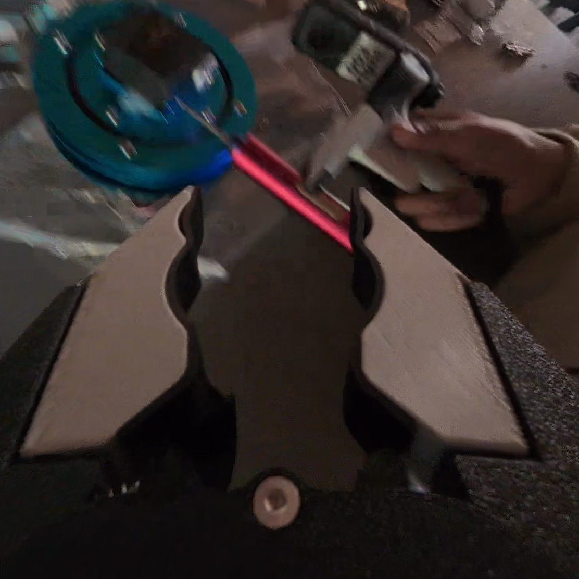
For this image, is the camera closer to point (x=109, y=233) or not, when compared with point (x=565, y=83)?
yep
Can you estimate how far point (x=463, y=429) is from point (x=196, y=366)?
44 mm
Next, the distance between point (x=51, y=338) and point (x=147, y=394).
24 mm
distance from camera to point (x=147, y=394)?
71 mm
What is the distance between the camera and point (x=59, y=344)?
79 mm
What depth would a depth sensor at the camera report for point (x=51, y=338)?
80 mm
